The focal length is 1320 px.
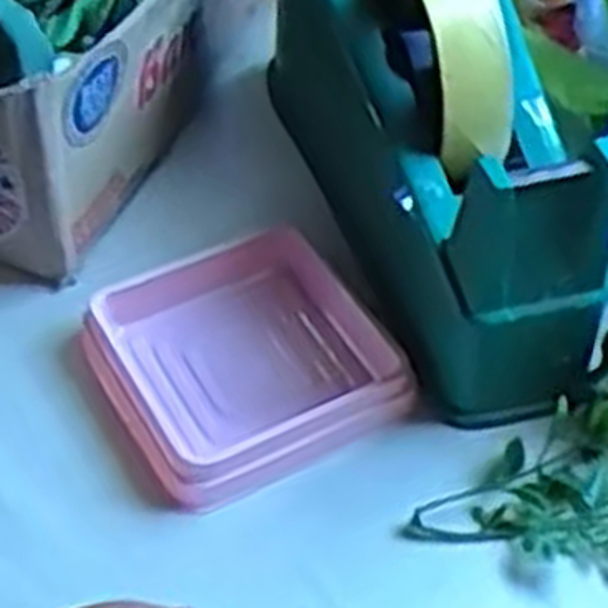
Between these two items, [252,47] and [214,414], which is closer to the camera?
[214,414]

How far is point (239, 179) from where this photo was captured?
1.950 feet

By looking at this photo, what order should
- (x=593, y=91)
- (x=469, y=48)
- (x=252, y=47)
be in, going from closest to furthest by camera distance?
(x=469, y=48)
(x=593, y=91)
(x=252, y=47)

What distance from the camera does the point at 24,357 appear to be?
18.65 inches

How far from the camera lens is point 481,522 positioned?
0.429 metres

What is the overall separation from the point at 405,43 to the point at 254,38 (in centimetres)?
16.3

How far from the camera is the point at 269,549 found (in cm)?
43.0

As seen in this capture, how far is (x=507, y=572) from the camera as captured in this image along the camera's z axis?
1.366 ft

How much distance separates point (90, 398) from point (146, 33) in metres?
0.135

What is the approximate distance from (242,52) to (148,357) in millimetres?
193

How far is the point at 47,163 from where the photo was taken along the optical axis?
0.458 meters

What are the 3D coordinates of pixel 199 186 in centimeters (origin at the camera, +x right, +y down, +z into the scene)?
(-4.5, -5.1, 57.2)

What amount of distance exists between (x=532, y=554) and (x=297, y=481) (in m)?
0.079

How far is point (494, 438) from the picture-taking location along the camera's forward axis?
17.70 inches

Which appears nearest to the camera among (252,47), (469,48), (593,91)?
(469,48)

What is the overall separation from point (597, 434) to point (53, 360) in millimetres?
189

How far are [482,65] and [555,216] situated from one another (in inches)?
2.37

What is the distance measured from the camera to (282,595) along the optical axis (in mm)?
416

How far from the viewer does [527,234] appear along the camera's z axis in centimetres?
41.1

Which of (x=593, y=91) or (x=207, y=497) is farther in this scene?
(x=593, y=91)

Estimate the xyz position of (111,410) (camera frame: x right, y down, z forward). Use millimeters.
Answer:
(-67, 37, 470)

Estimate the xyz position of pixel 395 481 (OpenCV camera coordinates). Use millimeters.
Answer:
(30, 57, 437)
